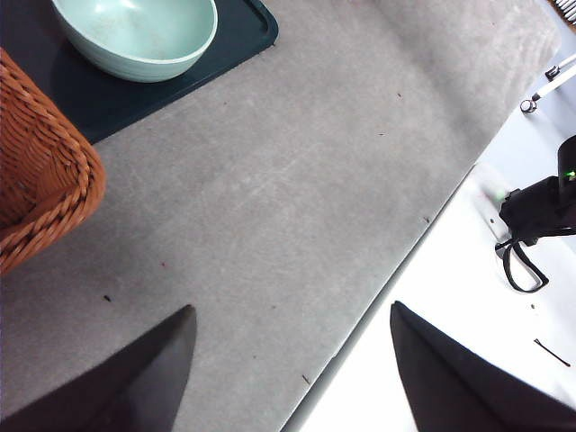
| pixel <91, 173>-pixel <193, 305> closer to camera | Pixel <91, 173> |
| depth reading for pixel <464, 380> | 0.079 m |
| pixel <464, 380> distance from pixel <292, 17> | 0.463 m |
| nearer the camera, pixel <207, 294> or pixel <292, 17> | Pixel <207, 294> |
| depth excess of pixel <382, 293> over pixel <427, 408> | 0.288 m |
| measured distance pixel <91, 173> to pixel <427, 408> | 0.219 m |
